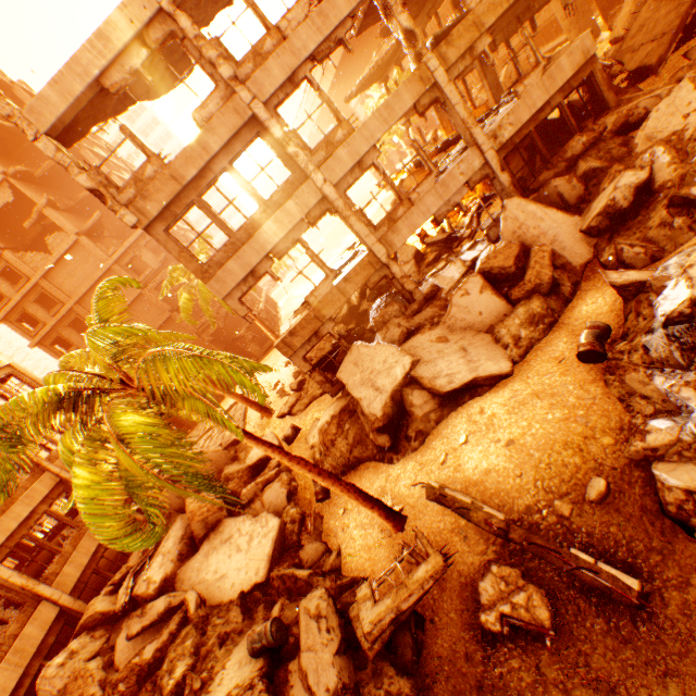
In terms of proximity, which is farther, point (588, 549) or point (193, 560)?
point (193, 560)

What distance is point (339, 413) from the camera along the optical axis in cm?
1255

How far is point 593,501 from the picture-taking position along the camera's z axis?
5.99 meters

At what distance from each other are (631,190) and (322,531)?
13139 millimetres

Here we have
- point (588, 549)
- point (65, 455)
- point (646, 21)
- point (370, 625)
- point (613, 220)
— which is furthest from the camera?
point (646, 21)

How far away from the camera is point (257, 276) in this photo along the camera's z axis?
11680 millimetres

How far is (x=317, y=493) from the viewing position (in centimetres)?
1182

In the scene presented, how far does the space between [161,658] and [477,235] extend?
18.3 m

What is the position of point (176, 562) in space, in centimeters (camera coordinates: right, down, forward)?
(-603, 757, 1226)

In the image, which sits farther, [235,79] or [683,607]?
[235,79]

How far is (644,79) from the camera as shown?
1333 centimetres

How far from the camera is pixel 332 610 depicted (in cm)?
737

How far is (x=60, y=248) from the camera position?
29.6m

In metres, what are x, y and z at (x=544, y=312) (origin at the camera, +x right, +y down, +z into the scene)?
(5.33, -0.96, 9.45)

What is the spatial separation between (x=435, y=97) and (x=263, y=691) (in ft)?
53.8

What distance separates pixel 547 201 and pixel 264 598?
1525 cm

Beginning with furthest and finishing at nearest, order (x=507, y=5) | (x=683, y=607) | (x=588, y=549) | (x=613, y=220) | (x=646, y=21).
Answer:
(x=646, y=21), (x=507, y=5), (x=613, y=220), (x=588, y=549), (x=683, y=607)

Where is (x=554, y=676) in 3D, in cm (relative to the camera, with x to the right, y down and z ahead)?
(294, 470, 497)

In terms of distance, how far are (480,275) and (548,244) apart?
7.09ft

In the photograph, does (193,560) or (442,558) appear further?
(193,560)

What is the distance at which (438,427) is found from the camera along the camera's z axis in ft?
31.9

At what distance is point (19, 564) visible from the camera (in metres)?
22.3

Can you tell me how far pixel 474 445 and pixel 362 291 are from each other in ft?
37.0
